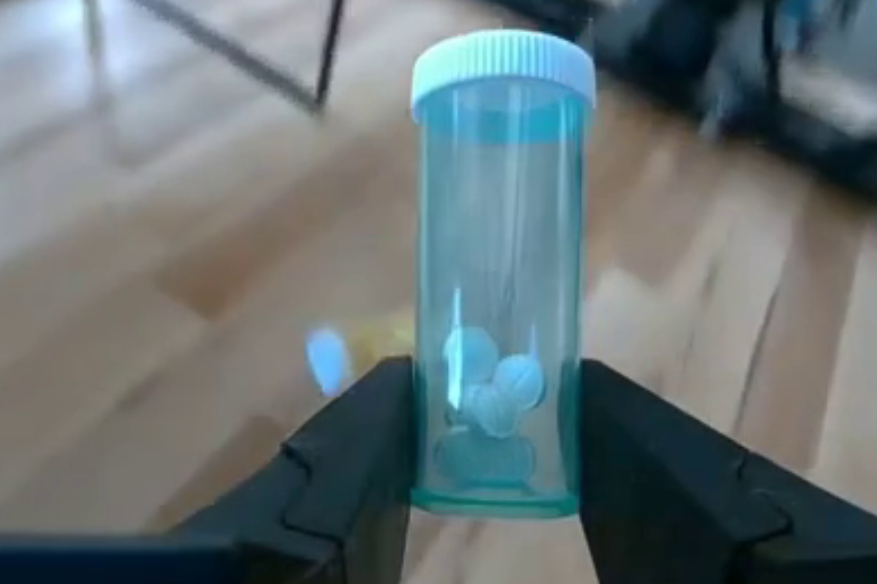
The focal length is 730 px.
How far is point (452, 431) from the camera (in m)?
0.097
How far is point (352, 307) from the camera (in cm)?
34.3
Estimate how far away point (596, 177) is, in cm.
46.0
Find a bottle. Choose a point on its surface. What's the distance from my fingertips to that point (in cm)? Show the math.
Where the fingertips would meet: pixel (503, 395), depth ~ 11.0 cm
Bottle: pixel (503, 82), depth ~ 10.2 cm
Ahead = object depth - fingertip depth = 10.2 - 11.0 = -0.8 cm
Right of the fingertips ~ -0.1 cm
Down from the fingertips ~ -4.5 cm
Distance = sqrt(ahead**2 + right**2 + down**2) = sqrt((-0.8)**2 + (-0.1)**2 + (-4.5)**2) = 4.6 cm
